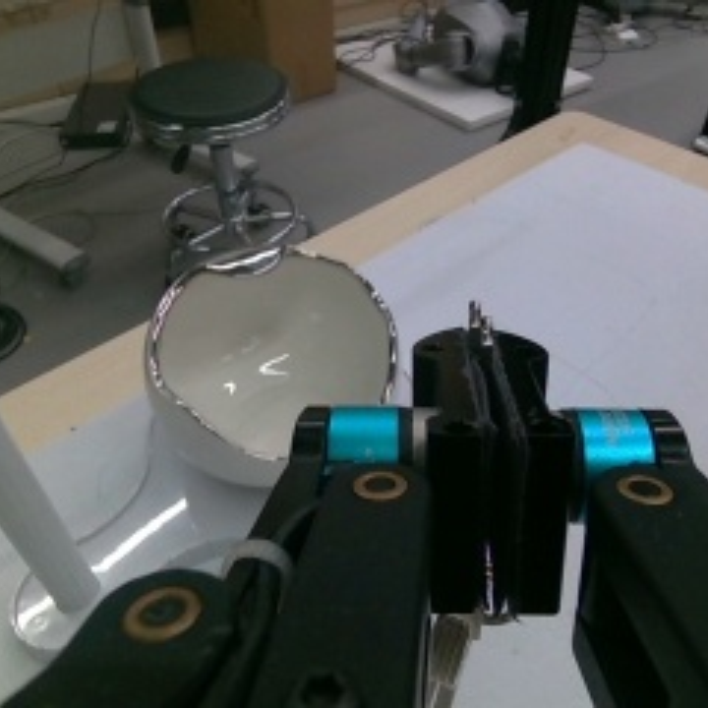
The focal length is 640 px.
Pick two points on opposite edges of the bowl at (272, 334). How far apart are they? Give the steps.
Actual size ≈ 13.2 cm
Edges: (162, 427), (361, 280)
Size in the image = √((361 − 162)² + (427 − 280)²) = 247 px
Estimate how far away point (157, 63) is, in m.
1.791
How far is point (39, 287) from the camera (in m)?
1.512
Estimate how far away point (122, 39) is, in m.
1.749
